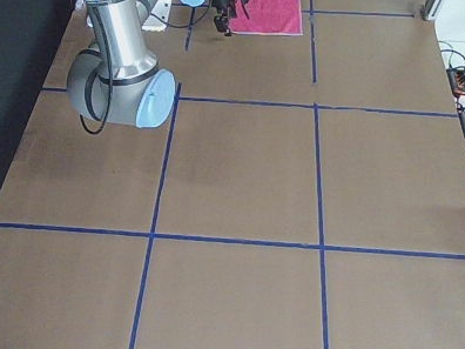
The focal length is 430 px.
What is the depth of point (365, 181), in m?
1.101
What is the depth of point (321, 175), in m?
1.113
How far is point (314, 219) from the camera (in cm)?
104.4
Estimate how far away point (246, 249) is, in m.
1.003
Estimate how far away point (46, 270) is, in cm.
97.3
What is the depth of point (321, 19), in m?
1.442
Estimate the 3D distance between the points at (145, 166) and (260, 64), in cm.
47.3
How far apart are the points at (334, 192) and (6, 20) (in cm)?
101.1
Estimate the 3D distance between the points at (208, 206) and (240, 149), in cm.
17.9
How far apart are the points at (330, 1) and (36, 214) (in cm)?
112.5
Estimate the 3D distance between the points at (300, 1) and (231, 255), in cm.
89.9
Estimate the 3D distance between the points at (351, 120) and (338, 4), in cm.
48.4
